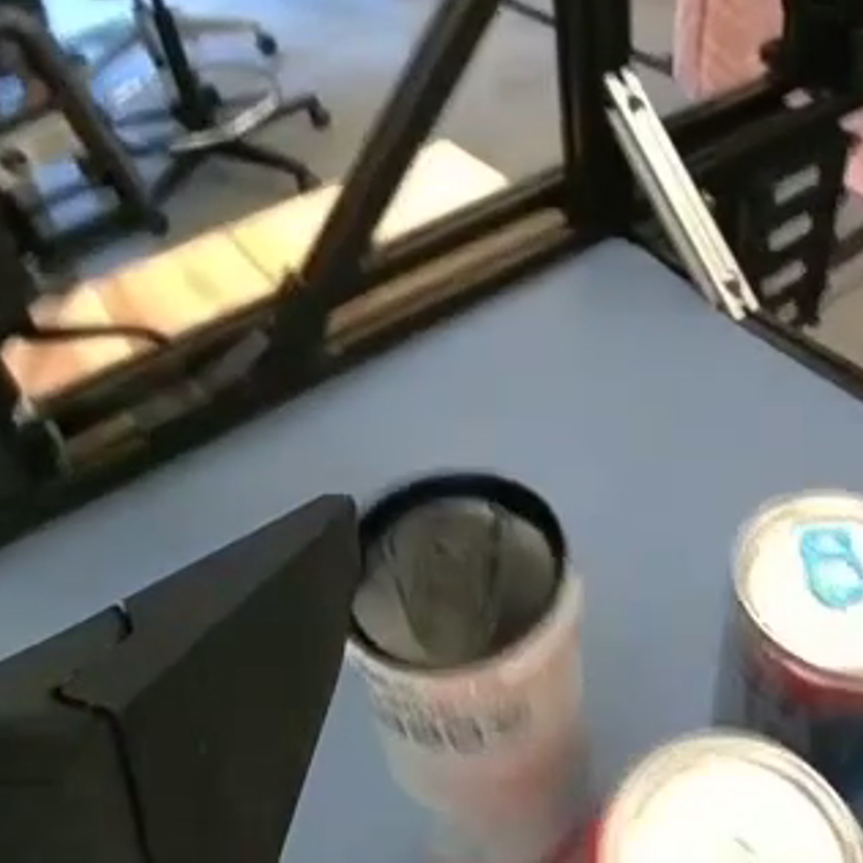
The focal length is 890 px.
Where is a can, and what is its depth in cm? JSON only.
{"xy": [719, 798], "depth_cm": 19.0}
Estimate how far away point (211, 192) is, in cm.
219.0
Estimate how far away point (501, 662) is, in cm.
18.3
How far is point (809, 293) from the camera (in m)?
0.74
